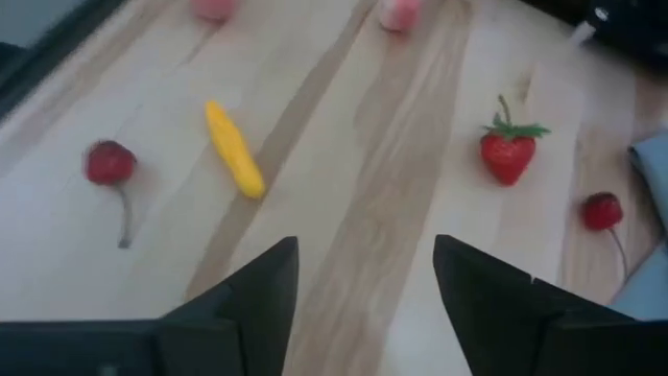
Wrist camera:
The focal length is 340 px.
Query: The yellow banana at (x=225, y=135) is fixed in place; which horizontal direction should the red strawberry at (x=506, y=142) be shifted to reach it?
Result: left
Query: Is the yellow banana at (x=225, y=135) more than 3 cm wide? Yes or no?
Result: no
